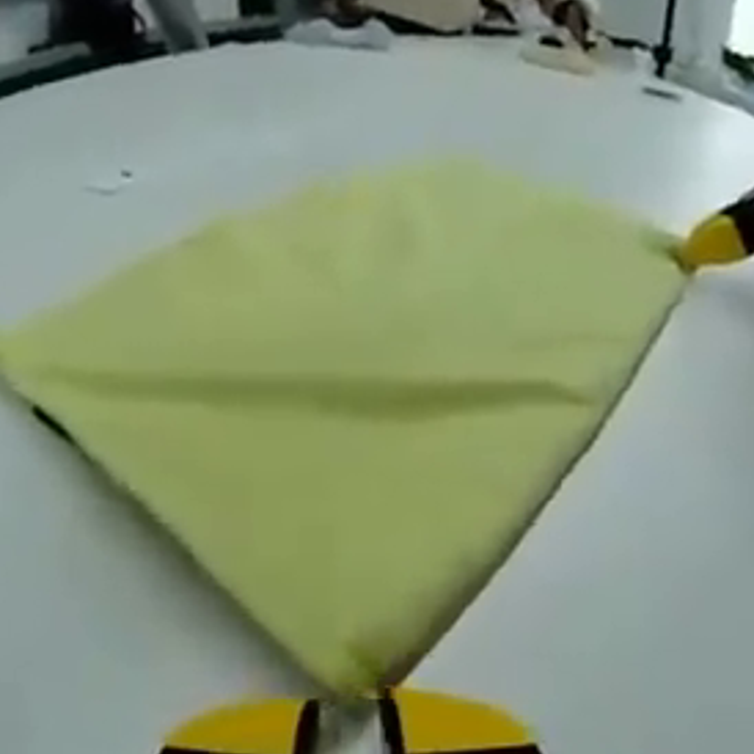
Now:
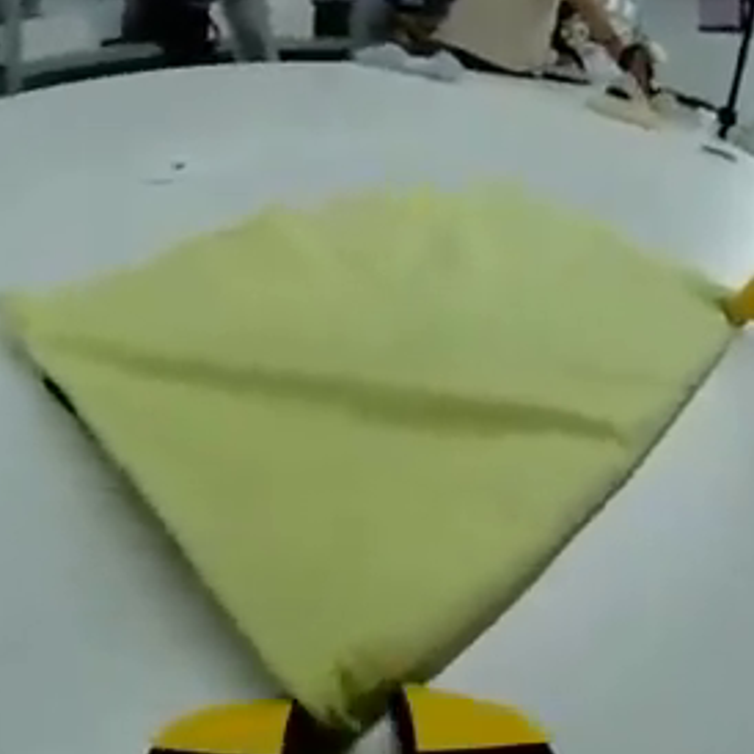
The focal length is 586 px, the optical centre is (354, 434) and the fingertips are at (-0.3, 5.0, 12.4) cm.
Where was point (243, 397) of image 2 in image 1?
[227, 406]
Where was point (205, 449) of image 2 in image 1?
[198, 461]
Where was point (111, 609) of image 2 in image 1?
[127, 622]
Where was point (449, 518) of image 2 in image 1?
[431, 503]
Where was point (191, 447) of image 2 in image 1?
[184, 460]
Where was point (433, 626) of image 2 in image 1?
[425, 602]
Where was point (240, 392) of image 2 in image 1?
[224, 401]
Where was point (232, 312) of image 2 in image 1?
[203, 322]
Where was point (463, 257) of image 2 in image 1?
[416, 238]
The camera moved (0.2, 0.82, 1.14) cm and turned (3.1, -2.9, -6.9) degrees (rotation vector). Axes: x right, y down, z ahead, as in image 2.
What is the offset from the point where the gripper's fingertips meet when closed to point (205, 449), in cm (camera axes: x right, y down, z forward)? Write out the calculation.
Same point in image 1: (198, 461)
Lens distortion: small
Corrected for the turn = (198, 461) rotated by (-3.1, 2.9, 6.9) degrees = (225, 475)
Disparity in y = 475 - 449 = 26 px
Pixels from centre = 475 - 434 = 41 px
Depth = (focal length * move down - pixels from centre * move ahead) / disparity = (586 * 0.82 - 41 * 1.14) / 26 = (480.52 - 46.74) / 26 = 433.78 / 26 = 16.7 cm
Right of the camera ≈ -4.4 cm
Down from the camera ≈ 0.4 cm
From the fingertips = (right, down, depth) - fingertips = (-4.4, 0.4, 16.7) - (-0.3, 5.0, 12.4) = (-4.1, -4.6, 4.3) cm
Between the fingers? no
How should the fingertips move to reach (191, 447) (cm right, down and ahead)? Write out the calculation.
Same point in image 1: (184, 460)
Lens distortion: small
Corrected for the turn = (184, 460) rotated by (-3.1, 2.9, 6.9) degrees = (211, 473)
Disparity in y = 473 - 447 = 26 px
Pixels from centre = 473 - 434 = 39 px
Depth = (focal length * move down - pixels from centre * move ahead) / disparity = (586 * 0.82 - 39 * 1.14) / 26 = (480.52 - 44.46) / 26 = 436.06 / 26 = 16.8 cm
Right of the camera = (x - centre x) * depth / focal length = (191 - 354) * 16.8 / 586 = -4.7 cm
Down from the camera = (y - centre y) * depth / focal length = (447 - 434) * 16.8 / 586 = 0.4 cm
From the fingertips = (right, down, depth) - fingertips = (-4.7, 0.4, 16.8) - (-0.3, 5.0, 12.4) = (-4.4, -4.6, 4.4) cm
Between the fingers? no
